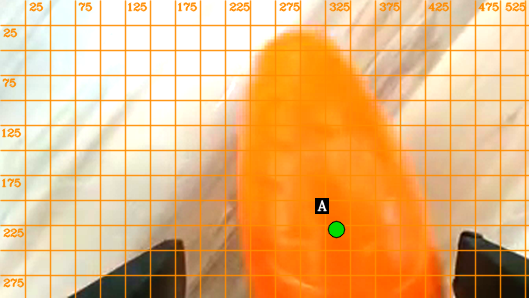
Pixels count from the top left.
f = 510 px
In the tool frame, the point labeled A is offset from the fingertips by 0.2 cm to the right, 1.4 cm up and 1.4 cm back.
